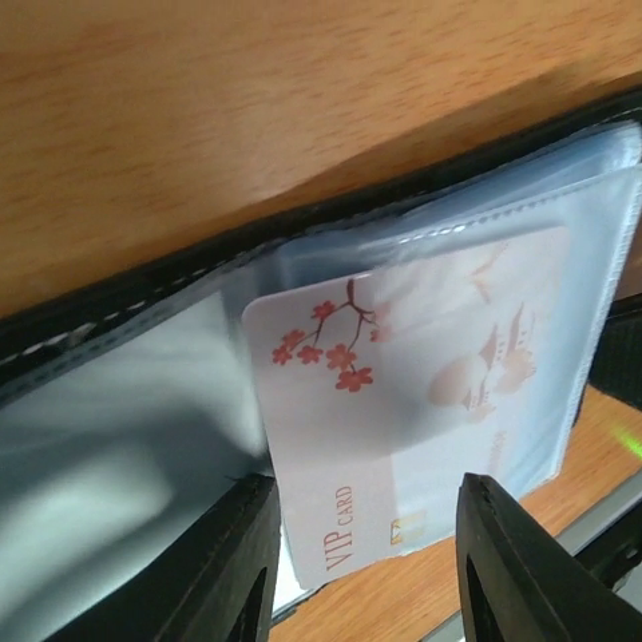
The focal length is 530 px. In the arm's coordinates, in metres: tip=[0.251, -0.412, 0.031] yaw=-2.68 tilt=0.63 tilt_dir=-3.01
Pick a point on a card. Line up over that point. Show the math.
Card: pixel (393, 371)
Going straight down, the gripper lands at: (350, 478)
Error right in the image ≈ 0.008 m
Error up in the image ≈ 0.024 m
Image right, in the arm's axes = (cos(yaw), sin(yaw)) = (cos(-2.68), sin(-2.68)) = (-0.895, -0.445)
Image up, in the arm's axes = (-sin(yaw), cos(yaw)) = (0.445, -0.895)
Move = error right × image right + error up × image up = 0.008 × (-0.895, -0.445) + 0.024 × (0.445, -0.895) = (0.004, -0.025) m
New position = tip + move = (0.251, -0.412) + (0.004, -0.025) = (0.255, -0.437) m
Length of the move = √(0.004² + (-0.025)²) = 0.025 m
Lined up before moving (within 0.02 m)? 0.025 ≥ 0.02, so no
